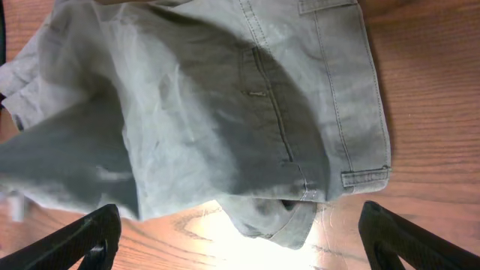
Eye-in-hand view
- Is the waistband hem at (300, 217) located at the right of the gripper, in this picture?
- Yep.
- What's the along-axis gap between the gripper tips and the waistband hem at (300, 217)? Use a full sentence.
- The axial distance from the jaws to the waistband hem at (300, 217) is 11.1 centimeters.
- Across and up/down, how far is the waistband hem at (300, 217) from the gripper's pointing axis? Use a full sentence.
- To line the gripper up with the waistband hem at (300, 217) in its own frame, it should move 6.1 centimeters to the right and 10.3 centimeters down.
